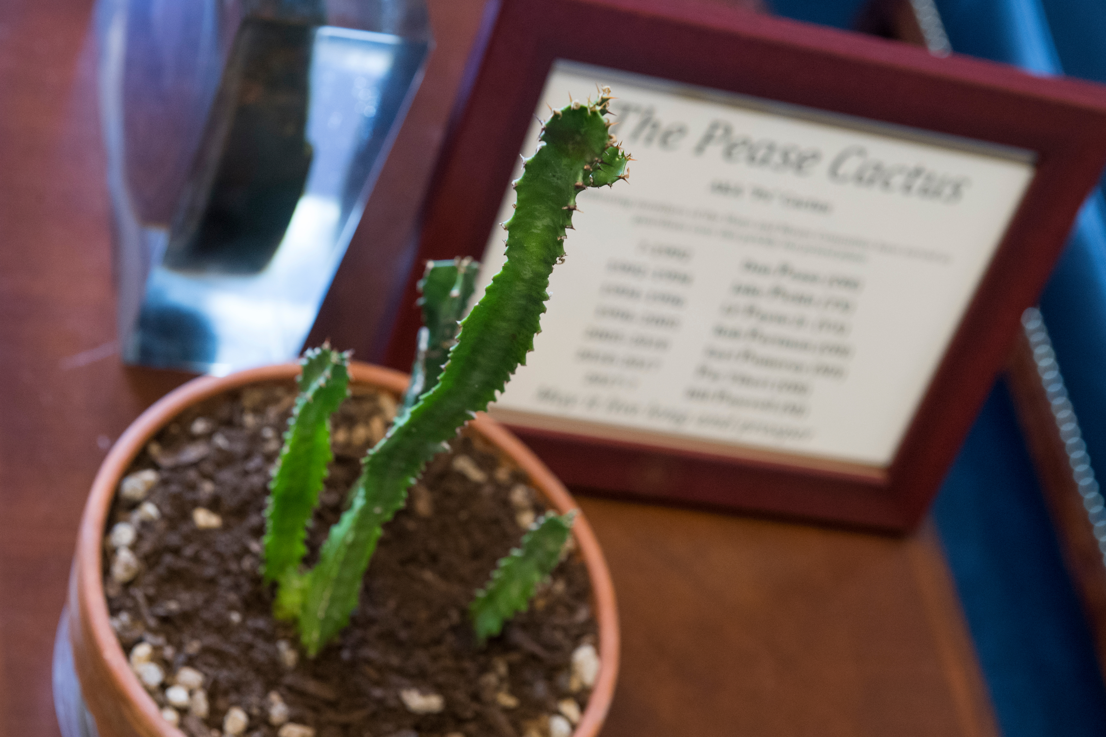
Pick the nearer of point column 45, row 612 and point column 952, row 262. point column 45, row 612
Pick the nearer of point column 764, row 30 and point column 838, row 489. point column 764, row 30
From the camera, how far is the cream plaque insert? 51.2 cm
